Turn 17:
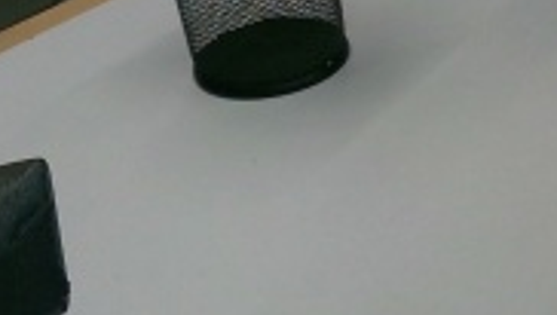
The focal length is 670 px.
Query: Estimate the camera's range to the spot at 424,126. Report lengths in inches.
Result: 11 inches.
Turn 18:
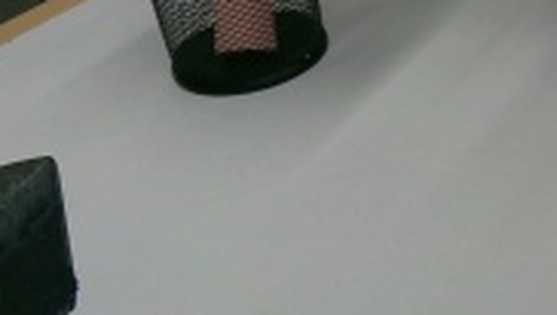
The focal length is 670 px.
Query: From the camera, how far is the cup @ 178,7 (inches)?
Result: 12 inches.
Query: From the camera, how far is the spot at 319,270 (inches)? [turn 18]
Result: 9 inches.
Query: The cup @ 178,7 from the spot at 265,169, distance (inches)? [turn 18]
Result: 4 inches.
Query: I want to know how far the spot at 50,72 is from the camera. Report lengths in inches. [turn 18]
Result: 16 inches.
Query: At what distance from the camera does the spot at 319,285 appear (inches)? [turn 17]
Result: 9 inches.
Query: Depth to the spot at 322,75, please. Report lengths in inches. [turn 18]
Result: 13 inches.
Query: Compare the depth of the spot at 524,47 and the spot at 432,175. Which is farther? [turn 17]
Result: The spot at 524,47.
